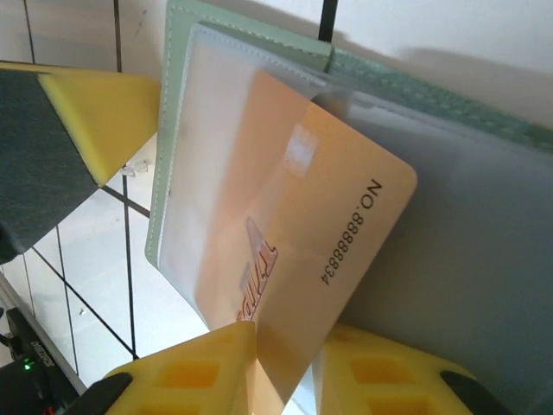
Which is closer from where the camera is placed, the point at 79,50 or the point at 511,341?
the point at 511,341

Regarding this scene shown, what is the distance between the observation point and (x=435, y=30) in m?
0.07

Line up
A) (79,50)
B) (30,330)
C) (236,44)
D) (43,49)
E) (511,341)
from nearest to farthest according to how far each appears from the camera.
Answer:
(511,341), (236,44), (79,50), (43,49), (30,330)

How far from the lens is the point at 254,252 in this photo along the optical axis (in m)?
0.09

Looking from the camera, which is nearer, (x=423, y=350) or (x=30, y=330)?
(x=423, y=350)

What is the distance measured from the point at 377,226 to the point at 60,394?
37.6 cm

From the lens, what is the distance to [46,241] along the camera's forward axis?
0.27 meters

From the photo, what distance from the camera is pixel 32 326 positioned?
369 mm

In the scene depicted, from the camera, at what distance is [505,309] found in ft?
0.20

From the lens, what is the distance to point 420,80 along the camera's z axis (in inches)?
2.80

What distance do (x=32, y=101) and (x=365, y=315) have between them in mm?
105

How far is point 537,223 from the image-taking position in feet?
0.18

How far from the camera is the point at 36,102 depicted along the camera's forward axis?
0.09m

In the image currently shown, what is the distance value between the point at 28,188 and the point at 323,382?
0.325 ft

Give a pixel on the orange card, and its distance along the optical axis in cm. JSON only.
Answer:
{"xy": [328, 225], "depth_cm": 6.9}

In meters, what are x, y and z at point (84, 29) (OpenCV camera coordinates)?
(-0.088, -0.083, 0.155)

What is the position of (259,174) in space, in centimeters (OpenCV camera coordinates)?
(-0.4, -0.9, 8.7)

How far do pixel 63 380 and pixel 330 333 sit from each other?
34.9cm
